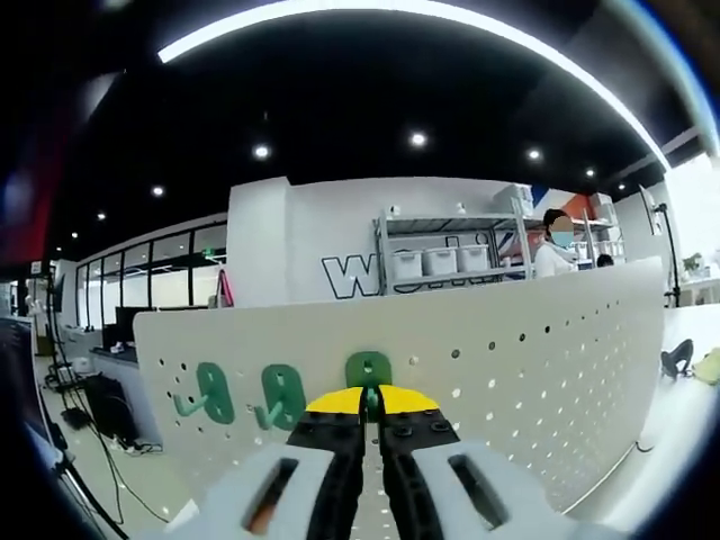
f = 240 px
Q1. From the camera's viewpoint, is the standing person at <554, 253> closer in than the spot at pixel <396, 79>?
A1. Yes

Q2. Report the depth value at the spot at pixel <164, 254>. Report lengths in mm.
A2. Approximately 2917 millimetres

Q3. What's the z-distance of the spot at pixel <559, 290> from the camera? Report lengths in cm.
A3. Approximately 13.4 centimetres

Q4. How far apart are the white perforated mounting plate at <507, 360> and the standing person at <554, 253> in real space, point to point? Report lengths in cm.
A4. Approximately 147.8 centimetres

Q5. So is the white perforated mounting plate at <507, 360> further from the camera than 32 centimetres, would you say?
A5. No

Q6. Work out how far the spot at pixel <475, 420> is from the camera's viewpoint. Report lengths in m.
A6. Approximately 0.124 metres

